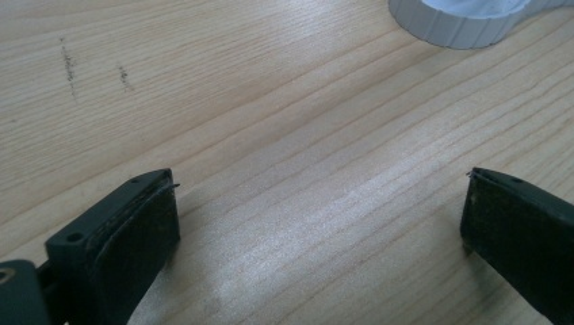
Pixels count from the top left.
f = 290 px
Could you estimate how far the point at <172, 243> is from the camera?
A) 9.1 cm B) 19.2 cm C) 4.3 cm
A
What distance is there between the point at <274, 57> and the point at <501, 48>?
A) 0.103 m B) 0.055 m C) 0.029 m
A
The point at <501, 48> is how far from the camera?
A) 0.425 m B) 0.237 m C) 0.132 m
C
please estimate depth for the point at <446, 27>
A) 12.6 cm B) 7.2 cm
A
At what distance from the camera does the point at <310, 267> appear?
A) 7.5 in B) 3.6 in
B
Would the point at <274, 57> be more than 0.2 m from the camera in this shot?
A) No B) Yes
A
